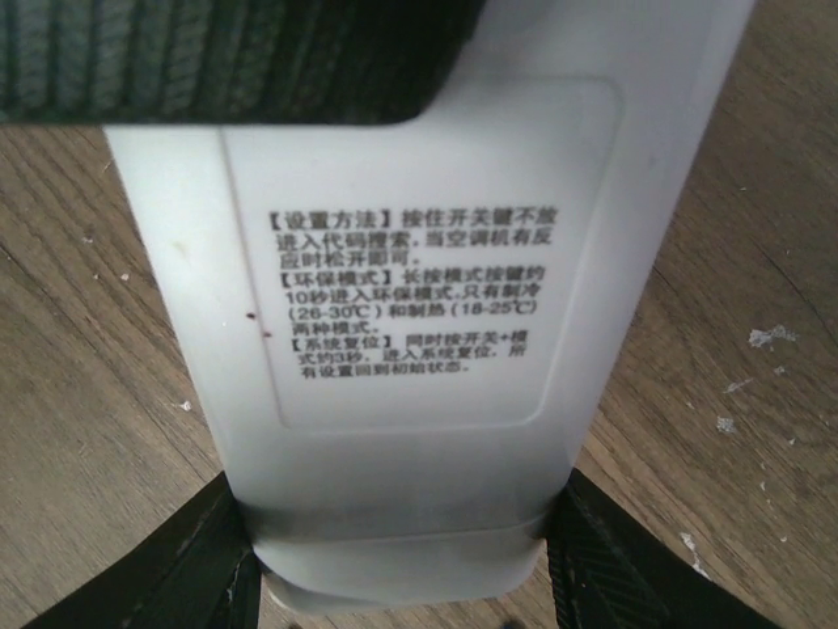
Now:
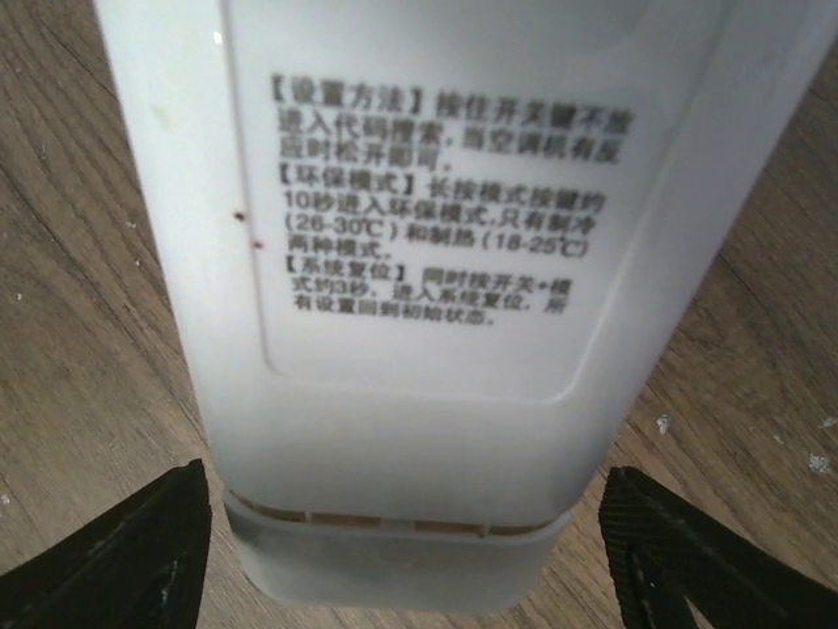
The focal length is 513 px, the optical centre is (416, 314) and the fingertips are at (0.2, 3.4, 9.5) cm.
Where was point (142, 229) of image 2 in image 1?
[99, 245]
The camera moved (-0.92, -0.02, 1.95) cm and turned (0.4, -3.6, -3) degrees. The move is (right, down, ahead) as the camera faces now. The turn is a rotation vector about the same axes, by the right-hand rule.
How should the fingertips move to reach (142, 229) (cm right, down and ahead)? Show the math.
Same point in image 1: (99, 245)
Lens distortion: small
Corrected for the turn = (99, 245) rotated by (-0.4, 3.6, 3) degrees = (146, 236)
Disparity in y = 236 - 229 = 7 px, too small to triangulate
Estimated depth ~ 23.4 cm
Right of the camera ~ -12.7 cm
Down from the camera ~ -3.9 cm
From the fingertips = (right, down, depth) - fingertips = (-12.7, -3.9, 23.4) - (0.2, 3.4, 9.5) = (-12.9, -7.3, 13.9) cm
Between the fingers? no
